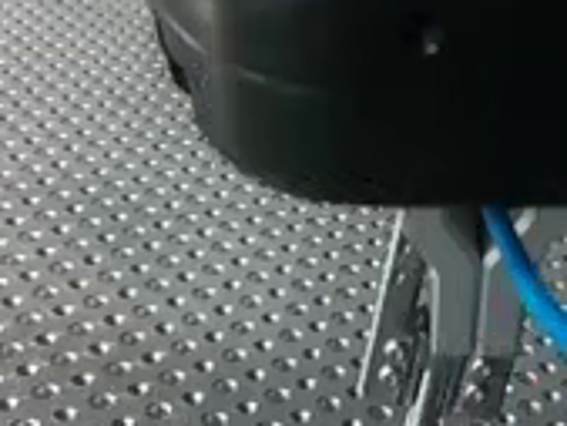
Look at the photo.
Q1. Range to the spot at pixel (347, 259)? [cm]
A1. 48.2cm

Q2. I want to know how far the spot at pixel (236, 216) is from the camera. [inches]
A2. 19.9in

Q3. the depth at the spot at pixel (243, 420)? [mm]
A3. 371mm

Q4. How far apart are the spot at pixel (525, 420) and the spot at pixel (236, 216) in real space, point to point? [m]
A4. 0.184m

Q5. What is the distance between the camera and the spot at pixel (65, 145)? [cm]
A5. 54.7cm

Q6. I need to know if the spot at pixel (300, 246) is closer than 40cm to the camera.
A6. no

